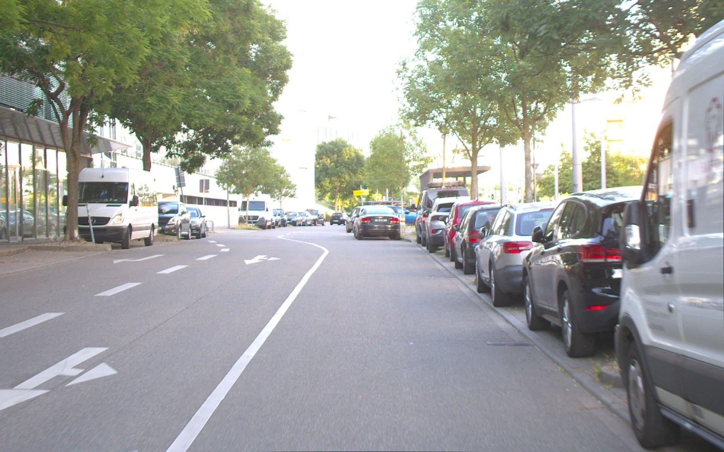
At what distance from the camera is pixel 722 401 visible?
618 centimetres

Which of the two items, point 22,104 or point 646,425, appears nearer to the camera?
point 646,425

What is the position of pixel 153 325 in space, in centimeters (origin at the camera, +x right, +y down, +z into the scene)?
(-254, 127, 1596)

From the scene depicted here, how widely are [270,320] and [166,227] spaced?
28.6 metres

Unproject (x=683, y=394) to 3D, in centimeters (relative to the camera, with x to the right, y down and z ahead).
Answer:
(174, 92, 693)

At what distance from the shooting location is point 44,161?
47779mm

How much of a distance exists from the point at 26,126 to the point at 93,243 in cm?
770

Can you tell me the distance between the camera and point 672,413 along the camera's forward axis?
7560 mm

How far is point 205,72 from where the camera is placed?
37.1m

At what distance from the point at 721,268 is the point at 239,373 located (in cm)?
636

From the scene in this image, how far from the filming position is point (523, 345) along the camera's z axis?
14115mm

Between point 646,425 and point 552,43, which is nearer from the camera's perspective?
point 646,425

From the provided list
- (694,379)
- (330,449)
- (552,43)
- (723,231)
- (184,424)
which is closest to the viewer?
(723,231)

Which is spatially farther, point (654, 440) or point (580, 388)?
point (580, 388)

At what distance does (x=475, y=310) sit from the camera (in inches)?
718

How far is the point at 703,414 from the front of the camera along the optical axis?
6.75 meters

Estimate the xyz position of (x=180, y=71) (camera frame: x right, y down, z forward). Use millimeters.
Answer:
(-4558, -3797, 32860)

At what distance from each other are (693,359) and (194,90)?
29904mm

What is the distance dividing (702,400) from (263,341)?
8285mm

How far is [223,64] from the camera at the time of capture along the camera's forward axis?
3736cm

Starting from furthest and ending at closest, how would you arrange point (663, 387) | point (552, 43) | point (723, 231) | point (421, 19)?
point (421, 19) → point (552, 43) → point (663, 387) → point (723, 231)

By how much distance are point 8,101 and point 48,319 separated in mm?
28092

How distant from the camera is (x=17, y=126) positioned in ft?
146
